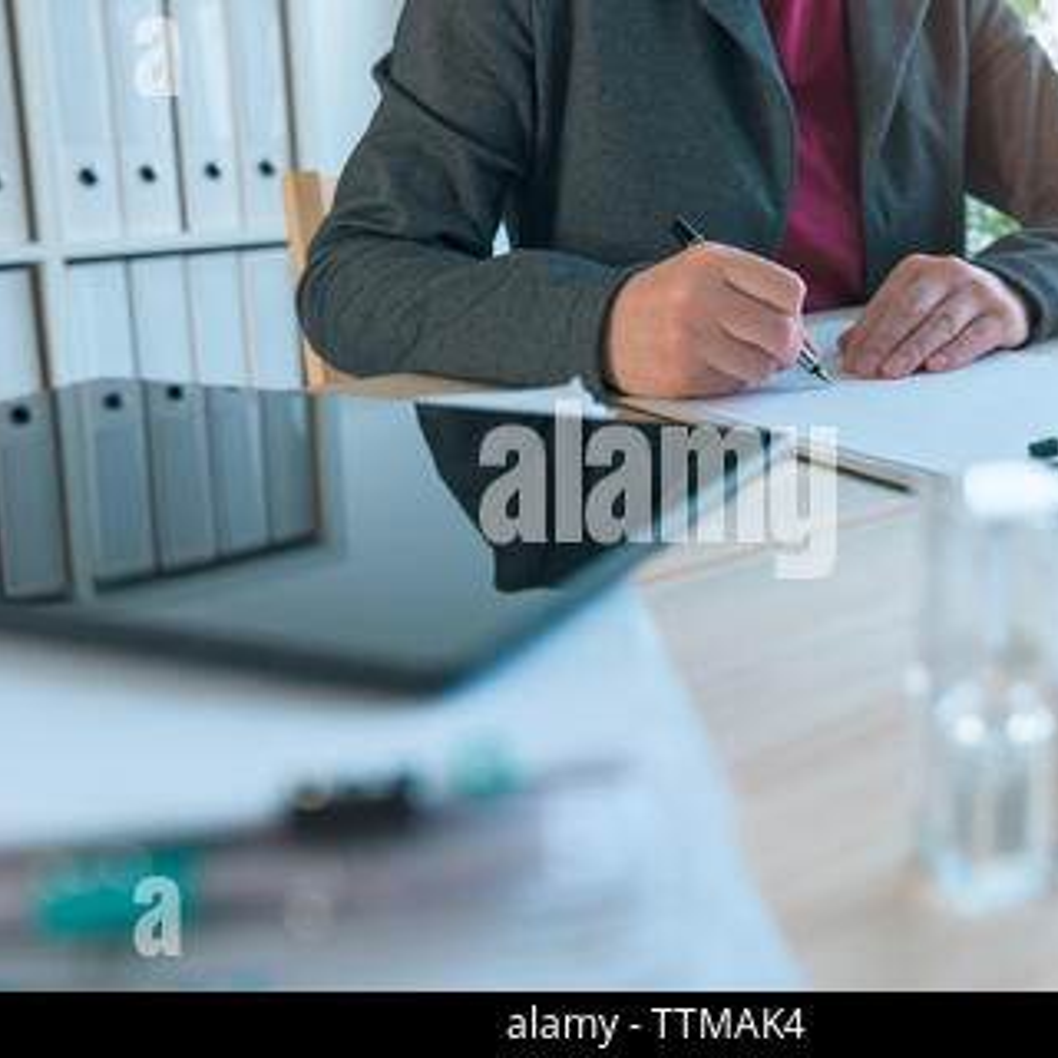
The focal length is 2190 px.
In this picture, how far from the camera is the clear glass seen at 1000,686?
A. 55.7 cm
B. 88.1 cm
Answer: A. 55.7 cm
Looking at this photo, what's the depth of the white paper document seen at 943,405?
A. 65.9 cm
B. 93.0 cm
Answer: B. 93.0 cm
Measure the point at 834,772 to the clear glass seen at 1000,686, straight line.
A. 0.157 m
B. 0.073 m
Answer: B. 0.073 m
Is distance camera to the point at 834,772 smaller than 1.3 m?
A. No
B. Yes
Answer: B. Yes
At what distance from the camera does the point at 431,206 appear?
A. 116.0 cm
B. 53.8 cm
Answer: A. 116.0 cm
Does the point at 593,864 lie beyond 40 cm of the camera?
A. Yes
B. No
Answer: A. Yes
